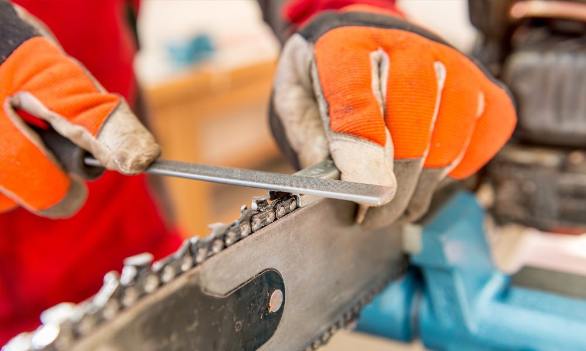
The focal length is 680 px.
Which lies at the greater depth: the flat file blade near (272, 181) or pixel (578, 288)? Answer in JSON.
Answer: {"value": "pixel (578, 288)"}
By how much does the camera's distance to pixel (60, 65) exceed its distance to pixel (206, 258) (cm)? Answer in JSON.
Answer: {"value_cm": 8.0}
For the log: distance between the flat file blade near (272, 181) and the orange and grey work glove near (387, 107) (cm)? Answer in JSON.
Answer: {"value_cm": 7.7}
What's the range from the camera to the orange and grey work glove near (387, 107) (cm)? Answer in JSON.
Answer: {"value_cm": 34.7}
